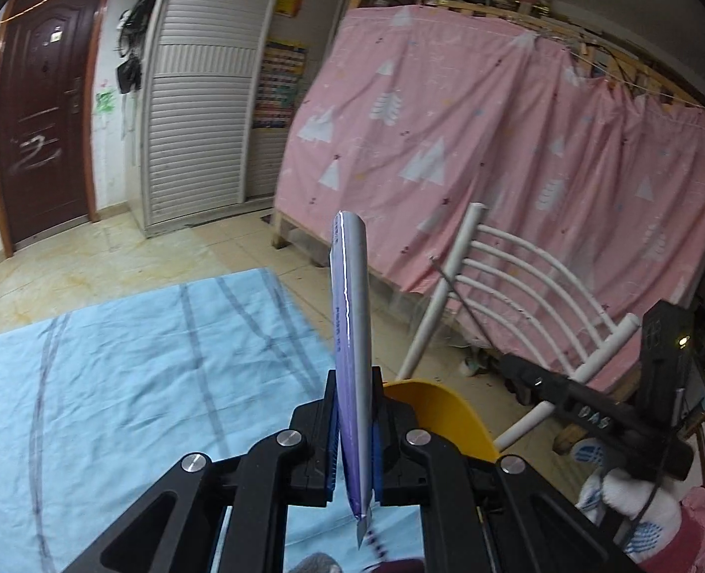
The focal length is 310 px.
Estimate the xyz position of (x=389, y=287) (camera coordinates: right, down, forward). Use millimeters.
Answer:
(171, 5, 1405)

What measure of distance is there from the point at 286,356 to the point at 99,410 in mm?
173

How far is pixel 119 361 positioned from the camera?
0.203 metres

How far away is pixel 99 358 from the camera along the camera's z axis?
0.197 meters

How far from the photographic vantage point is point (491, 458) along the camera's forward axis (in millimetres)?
336

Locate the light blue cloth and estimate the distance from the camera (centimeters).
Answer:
(118,378), 19.0 centimeters

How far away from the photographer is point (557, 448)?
1009 mm

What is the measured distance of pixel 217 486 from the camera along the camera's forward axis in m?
0.062

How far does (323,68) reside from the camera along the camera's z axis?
1.356m

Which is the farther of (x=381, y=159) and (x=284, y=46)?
(x=284, y=46)

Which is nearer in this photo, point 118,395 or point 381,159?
point 118,395

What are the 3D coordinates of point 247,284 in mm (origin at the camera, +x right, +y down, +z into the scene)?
(-116, -3, 326)

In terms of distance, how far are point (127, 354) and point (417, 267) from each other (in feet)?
3.816

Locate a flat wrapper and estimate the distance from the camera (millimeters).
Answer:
[350,344], 95 millimeters

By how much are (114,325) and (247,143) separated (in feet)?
6.586

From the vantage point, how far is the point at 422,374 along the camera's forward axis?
1.284m

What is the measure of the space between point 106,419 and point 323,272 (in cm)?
160.4

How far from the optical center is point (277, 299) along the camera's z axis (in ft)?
1.041
